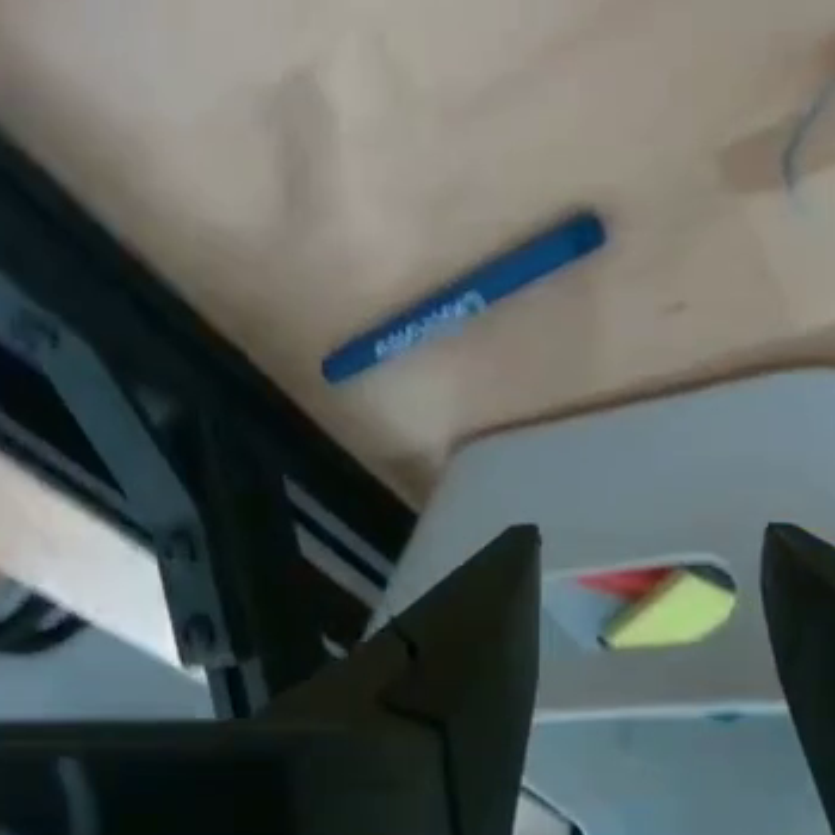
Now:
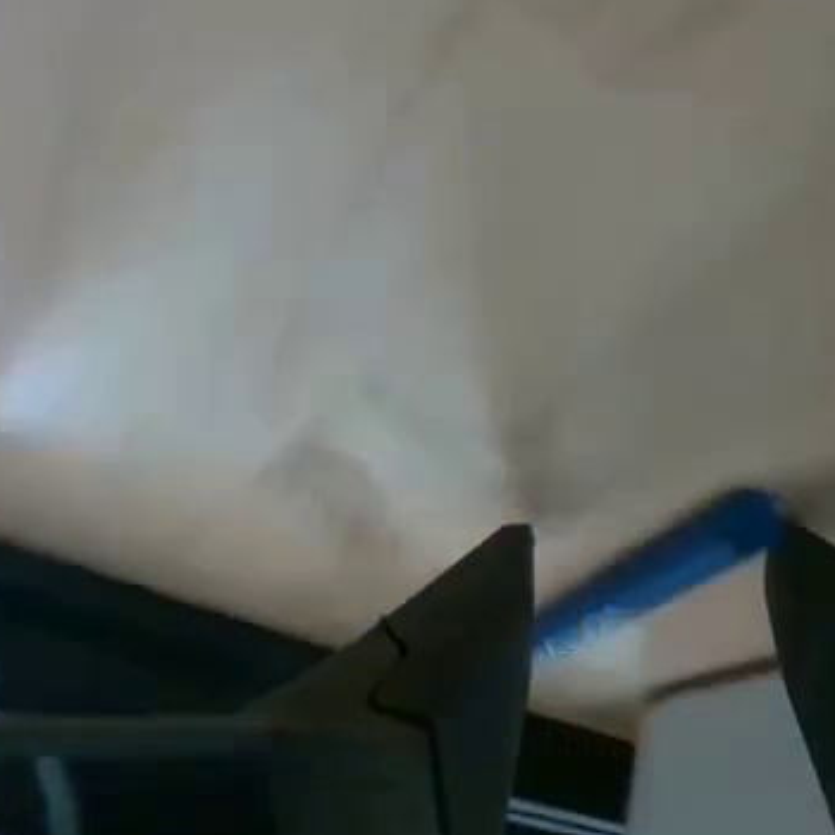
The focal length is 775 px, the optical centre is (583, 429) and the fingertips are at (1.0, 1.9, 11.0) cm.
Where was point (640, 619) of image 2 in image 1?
[477, 315]
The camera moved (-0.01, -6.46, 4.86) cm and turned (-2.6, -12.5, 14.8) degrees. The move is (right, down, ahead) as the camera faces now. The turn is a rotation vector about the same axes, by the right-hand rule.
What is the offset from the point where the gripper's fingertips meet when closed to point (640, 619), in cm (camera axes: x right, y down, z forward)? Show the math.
Match in image 1: (477, 315)
Lens distortion: small
With the camera's turn undone = (477, 315) rotated by (2.6, 12.5, -14.8) degrees = (615, 290)
Disparity in y = 290 - 619 = -329 px
Pixels from centre = 290 - 429 = -139 px
Depth = (focal length × move down - pixels from centre × move ahead) / disparity = (775 × (-6.46) - (-139) × 4.86) / (-329) = (-5006.5 - (-675.54)) / (-329) = -4330.96 / (-329) = 13.2 cm
Right of the camera = (x - centre x) × depth / focal length = (640 - 583) × 13.2 / 775 = 1.0 cm
Down from the camera = (y - centre y) × depth / focal length = (619 - 429) × 13.2 / 775 = 3.2 cm
From the fingertips = (right, down, depth) - fingertips = (1.0, 3.2, 13.2) - (1.0, 1.9, 11.0) = (0.0, 1.3, 2.2) cm
Between the fingers? no
